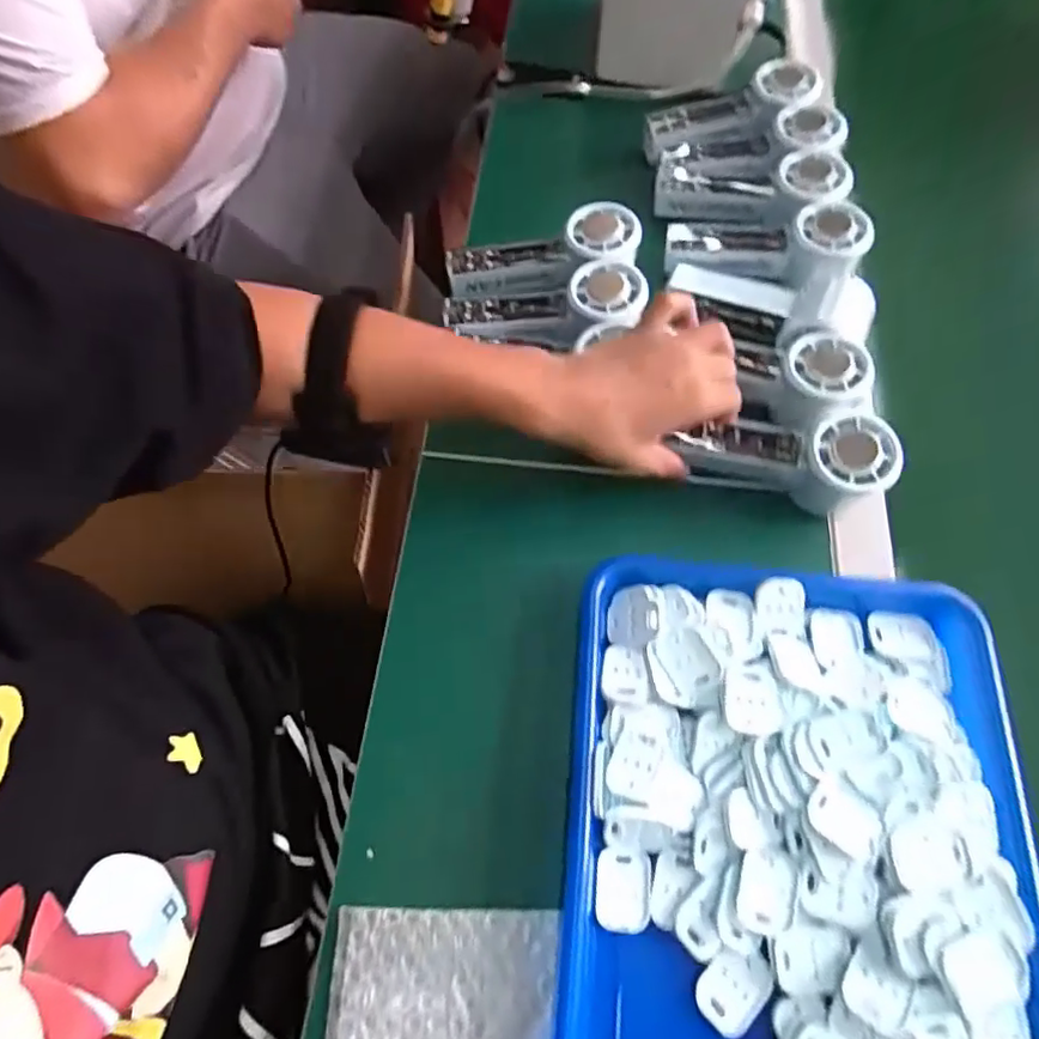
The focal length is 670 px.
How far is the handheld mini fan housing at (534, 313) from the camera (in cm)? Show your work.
Edge pixels: (447, 327), (642, 274)
Real size ≈ 15.6 cm
Apparent size = √((642 - 447)² + (327 - 274)²) = 202 px
Distance = focal length · real size / apparent size = 670 · 15.6 / 202 = 51.7 cm
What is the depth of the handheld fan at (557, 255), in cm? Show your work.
Edge pixels: (448, 282), (641, 223)
Real size ≈ 16.2 cm
Apparent size = √((641 - 448)² + (282 - 223)²) = 202 px
Distance = focal length · real size / apparent size = 670 · 16.2 / 202 = 53.7 cm
